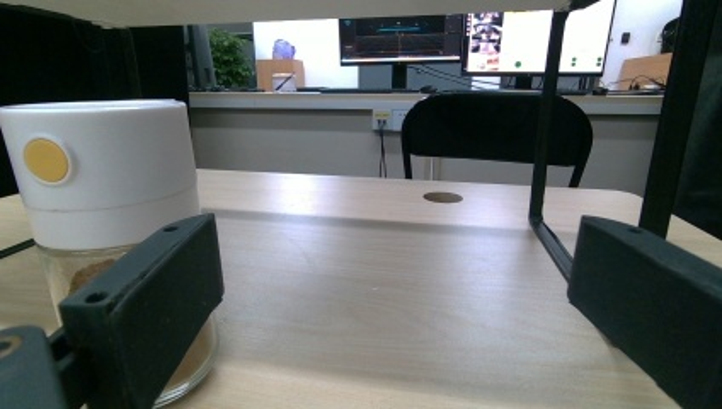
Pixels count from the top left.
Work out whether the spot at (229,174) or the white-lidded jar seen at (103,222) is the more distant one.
Between the spot at (229,174) and the white-lidded jar seen at (103,222), the object deeper in the scene is the spot at (229,174).
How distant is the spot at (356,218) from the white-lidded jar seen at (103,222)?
The estimated distance from the spot at (356,218) to the white-lidded jar seen at (103,222) is 28.2 centimeters.
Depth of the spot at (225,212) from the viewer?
The camera sees the spot at (225,212) at a depth of 42.2 centimeters.
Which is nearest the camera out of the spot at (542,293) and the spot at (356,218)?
Measured from the camera, the closer of the spot at (542,293) and the spot at (356,218) is the spot at (542,293).
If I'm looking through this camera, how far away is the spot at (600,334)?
The spot at (600,334) has a depth from the camera of 21.2 centimeters.
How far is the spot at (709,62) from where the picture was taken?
The spot at (709,62) has a depth from the camera of 104.1 centimeters.
